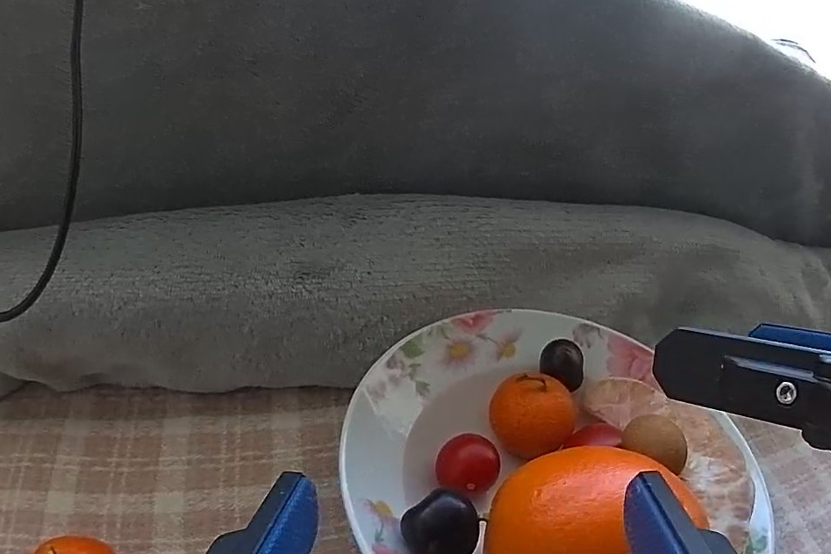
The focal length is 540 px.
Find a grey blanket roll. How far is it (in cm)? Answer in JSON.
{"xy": [274, 291], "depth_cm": 19.9}
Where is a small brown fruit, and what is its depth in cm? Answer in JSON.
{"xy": [655, 435], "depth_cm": 18.9}
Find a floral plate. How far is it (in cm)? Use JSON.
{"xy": [426, 394], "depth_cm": 22.4}
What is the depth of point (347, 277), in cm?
21.3
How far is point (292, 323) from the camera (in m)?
0.21
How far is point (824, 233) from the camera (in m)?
0.37
